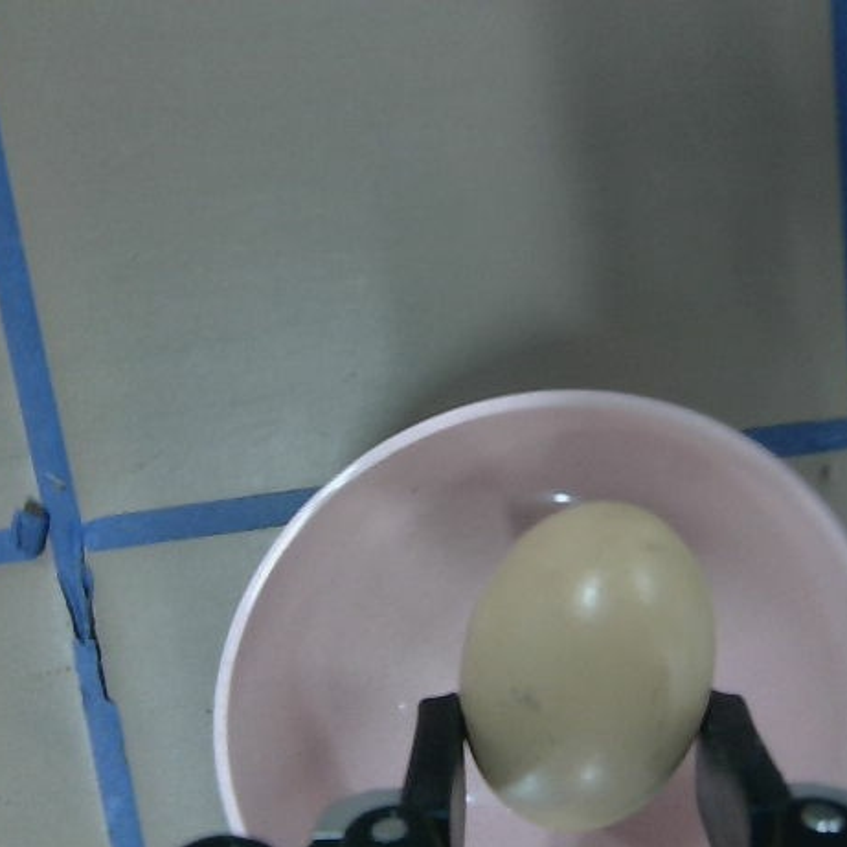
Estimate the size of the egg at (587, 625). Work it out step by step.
Real span ≈ 6.3 cm
Opposite edges: (587, 502), (587, 829)
Span in pixels = 829 - 502 = 327 px
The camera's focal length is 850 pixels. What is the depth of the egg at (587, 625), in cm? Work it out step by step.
Depth = focal length × real span / span in pixels = 850 × 6.3 / 327 = 16.4 cm
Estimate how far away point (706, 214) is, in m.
0.240
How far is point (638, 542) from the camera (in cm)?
16.5
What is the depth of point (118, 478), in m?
0.242
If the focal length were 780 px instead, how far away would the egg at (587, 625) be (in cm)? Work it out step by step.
Depth = focal length × real span / span in pixels = 780 × 6.3 / 327 = 15.0 cm
